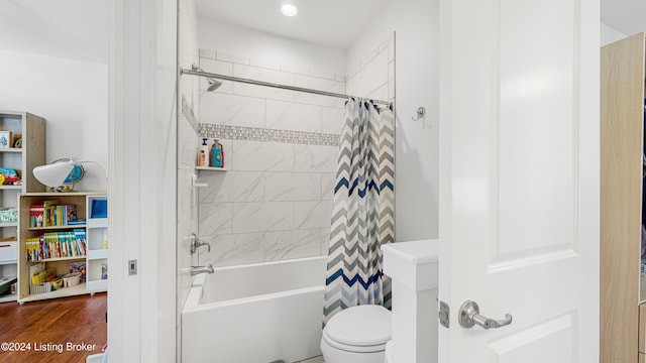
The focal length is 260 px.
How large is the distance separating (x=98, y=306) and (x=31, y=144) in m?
1.85

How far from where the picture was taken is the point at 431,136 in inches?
65.8

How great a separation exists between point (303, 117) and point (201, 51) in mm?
1051

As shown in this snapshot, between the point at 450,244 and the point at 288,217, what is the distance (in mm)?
2058

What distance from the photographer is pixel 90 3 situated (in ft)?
6.84

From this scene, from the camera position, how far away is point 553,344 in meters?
0.75

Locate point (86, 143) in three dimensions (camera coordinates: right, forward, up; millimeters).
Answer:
(-2850, 3105, 456)

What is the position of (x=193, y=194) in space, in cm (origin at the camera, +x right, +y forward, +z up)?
(-101, 201, -10)

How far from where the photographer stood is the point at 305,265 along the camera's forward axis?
8.18ft

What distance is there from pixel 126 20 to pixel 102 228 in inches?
116

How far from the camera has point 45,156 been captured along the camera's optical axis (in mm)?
2975

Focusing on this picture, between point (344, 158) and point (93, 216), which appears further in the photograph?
point (93, 216)

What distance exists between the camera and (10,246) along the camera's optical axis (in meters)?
2.65

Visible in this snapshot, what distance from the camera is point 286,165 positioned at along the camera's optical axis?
2523mm

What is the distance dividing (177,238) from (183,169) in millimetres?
411

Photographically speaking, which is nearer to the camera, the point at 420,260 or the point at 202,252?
the point at 420,260

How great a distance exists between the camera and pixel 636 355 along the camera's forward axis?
3.50 ft

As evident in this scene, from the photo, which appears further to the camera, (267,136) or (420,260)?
(267,136)

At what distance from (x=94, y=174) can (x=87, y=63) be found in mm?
1342

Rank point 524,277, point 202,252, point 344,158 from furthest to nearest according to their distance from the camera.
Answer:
point 202,252 > point 344,158 > point 524,277

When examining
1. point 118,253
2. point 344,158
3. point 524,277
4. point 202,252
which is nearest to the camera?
point 524,277

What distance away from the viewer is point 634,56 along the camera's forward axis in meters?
1.07

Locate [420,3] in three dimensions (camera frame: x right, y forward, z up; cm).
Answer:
(66, 174, 120)
